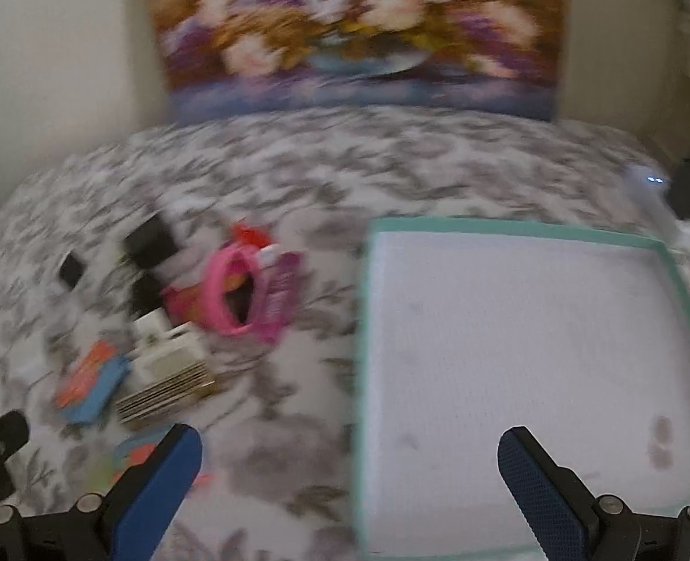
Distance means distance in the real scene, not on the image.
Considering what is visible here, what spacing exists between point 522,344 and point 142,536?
0.793 ft

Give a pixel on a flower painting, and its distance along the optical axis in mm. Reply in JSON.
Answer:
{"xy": [352, 23], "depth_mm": 393}

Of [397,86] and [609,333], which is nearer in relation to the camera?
[609,333]

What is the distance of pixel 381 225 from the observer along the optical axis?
0.896 ft

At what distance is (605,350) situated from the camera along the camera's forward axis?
0.214 metres

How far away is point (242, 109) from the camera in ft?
1.616

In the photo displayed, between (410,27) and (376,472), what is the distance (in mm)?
501

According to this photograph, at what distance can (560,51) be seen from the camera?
14.22 inches

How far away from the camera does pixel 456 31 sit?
0.380 metres

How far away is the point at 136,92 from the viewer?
0.526 m

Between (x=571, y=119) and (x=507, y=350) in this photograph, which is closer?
(x=507, y=350)

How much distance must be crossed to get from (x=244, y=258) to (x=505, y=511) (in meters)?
0.242

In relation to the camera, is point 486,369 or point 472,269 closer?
point 486,369

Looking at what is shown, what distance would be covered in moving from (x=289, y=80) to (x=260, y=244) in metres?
0.315

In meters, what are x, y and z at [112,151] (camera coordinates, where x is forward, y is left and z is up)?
(0.519, 0.416, 0.246)

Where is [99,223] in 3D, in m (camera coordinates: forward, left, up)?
(0.379, 0.315, 0.083)

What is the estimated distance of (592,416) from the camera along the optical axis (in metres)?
0.186

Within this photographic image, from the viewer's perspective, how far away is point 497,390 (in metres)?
0.208

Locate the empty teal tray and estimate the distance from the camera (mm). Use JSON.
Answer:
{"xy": [362, 355], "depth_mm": 211}
